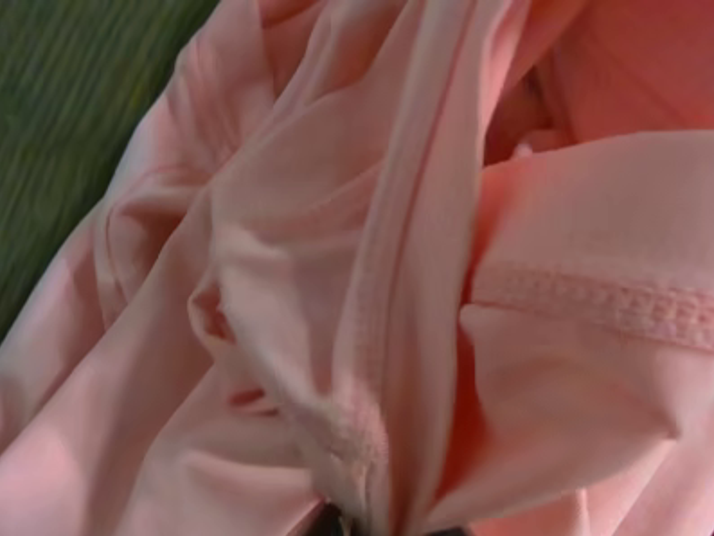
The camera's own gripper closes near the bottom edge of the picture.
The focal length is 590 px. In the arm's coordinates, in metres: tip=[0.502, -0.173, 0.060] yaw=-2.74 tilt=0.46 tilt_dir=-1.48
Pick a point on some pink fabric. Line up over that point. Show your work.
Pink fabric: pixel (506, 270)
Where the gripper would land: (385, 530)
Gap right in the picture ≈ 0.011 m
Gap up in the picture ≈ 0.041 m
Picture right, in the arm's axes = (cos(yaw), sin(yaw)) = (cos(-2.74), sin(-2.74)) = (-0.920, -0.391)
Picture up, in the arm's axes = (-sin(yaw), cos(yaw)) = (0.391, -0.920)
Move = gap right * picture right + gap up * picture up = 0.011 * (-0.920, -0.391) + 0.041 * (0.391, -0.920) = (0.006, -0.042) m
Target = tip + move = (0.502, -0.173) + (0.006, -0.042) = (0.508, -0.215) m
Distance to move = sqrt(0.006^2 + (-0.042)^2) = 0.042 m
Already lined up (within 0.02 m)? 0.042 >= 0.02, so no
